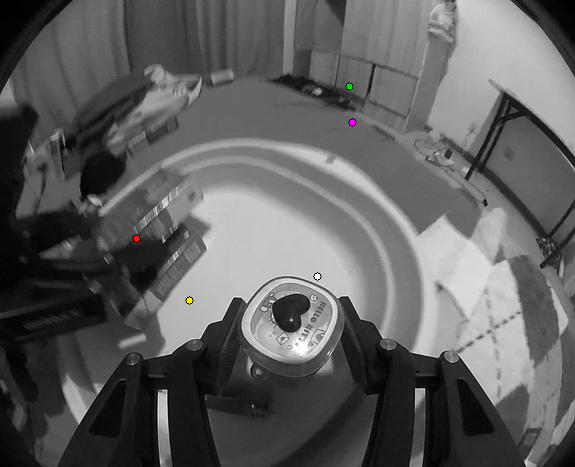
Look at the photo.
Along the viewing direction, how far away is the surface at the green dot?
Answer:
60.6 in.
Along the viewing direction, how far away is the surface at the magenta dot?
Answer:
14.6 in.
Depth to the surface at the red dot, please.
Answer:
4.7 in.
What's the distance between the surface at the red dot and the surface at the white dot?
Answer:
5.4 in.
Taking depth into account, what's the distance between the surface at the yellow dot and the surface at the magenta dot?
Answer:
15.6 in.
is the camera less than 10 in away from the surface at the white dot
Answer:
Yes.
